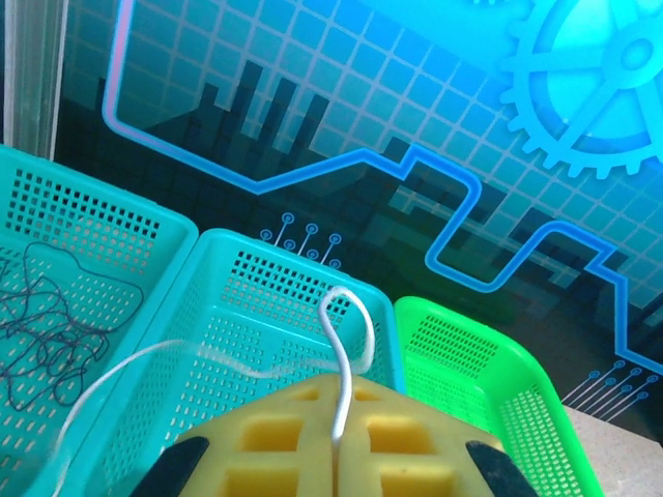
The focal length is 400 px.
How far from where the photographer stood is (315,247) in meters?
0.594

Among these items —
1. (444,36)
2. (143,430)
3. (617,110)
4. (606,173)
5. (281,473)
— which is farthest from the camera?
(606,173)

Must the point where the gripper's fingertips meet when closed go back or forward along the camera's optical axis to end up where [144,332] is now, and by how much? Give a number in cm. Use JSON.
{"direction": "forward", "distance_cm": 25.4}

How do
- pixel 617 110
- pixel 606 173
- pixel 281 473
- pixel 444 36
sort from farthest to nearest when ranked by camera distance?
pixel 606 173, pixel 617 110, pixel 444 36, pixel 281 473

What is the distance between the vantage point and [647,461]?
2.340 ft

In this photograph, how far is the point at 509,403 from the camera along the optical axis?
60.8 cm

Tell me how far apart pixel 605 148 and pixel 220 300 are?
0.528 m

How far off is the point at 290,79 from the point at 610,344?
25.49 inches

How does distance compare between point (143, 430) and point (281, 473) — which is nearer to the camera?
point (281, 473)

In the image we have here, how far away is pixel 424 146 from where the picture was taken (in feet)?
1.663

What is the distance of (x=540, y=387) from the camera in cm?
58.0

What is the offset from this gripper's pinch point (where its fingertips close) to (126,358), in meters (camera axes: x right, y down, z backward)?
(-0.164, 0.054, -0.226)

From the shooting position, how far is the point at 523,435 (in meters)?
0.556

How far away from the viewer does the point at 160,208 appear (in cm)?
48.8

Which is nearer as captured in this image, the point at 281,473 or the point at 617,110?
the point at 281,473

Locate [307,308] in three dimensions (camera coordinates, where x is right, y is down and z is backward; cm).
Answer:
(-3.3, 8.3, -55.6)

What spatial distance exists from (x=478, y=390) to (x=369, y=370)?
25.5cm

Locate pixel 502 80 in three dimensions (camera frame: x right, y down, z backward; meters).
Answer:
(0.198, -0.193, -0.461)

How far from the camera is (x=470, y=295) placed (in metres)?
0.622

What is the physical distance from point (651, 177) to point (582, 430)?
45.1 cm

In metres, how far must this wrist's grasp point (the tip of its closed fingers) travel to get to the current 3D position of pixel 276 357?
0.448

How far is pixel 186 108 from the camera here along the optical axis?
0.497 metres

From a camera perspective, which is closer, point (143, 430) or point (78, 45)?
point (143, 430)

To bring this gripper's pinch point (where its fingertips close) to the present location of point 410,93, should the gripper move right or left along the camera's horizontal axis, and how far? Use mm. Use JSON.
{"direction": "right", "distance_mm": 92}

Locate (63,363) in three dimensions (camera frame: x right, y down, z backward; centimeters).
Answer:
(-26.9, 11.7, -40.1)

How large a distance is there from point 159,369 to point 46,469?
0.125m

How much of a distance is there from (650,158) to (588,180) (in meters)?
0.071
